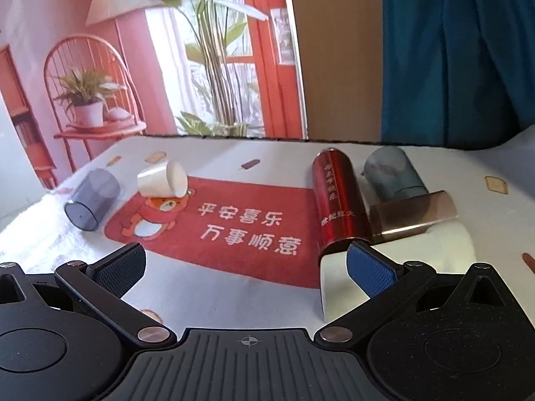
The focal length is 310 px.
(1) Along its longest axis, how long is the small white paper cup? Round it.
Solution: Estimated 8 centimetres.
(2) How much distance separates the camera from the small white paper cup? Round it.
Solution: 47 centimetres.
